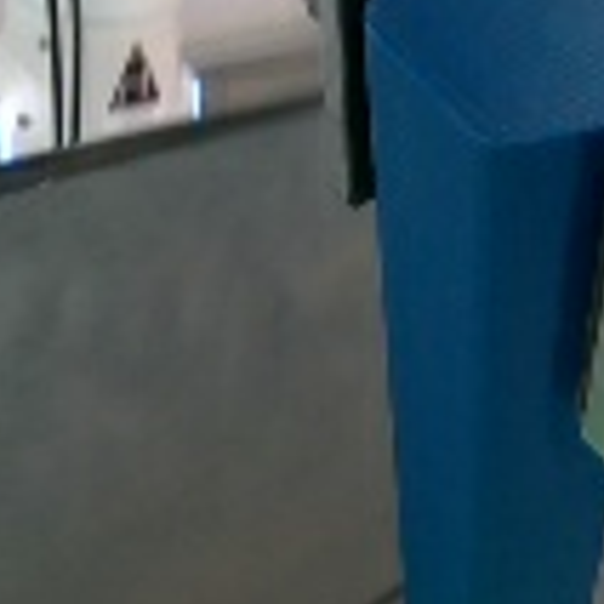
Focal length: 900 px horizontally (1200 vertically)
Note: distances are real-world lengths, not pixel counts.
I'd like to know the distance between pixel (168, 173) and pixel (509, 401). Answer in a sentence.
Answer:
The distance is about 346 millimeters.
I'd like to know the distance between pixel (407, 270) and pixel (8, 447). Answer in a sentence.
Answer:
The distance is about 308 millimeters.
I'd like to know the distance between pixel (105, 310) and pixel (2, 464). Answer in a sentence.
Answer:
The distance is about 71 millimeters.
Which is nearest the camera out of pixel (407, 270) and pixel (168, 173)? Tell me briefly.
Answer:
Pixel (407, 270).
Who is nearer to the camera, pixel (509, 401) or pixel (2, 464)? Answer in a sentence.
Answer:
It looks like pixel (509, 401) is nearer.
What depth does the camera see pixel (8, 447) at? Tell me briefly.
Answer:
About 409 millimeters from the camera.
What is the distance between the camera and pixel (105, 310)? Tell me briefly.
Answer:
Close to 439 millimeters.
